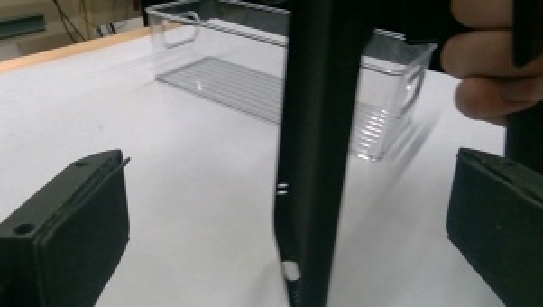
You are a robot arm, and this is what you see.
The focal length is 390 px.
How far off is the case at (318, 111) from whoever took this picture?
0.114 meters
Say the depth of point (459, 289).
0.209 meters
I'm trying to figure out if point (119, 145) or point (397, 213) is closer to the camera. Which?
Point (397, 213)
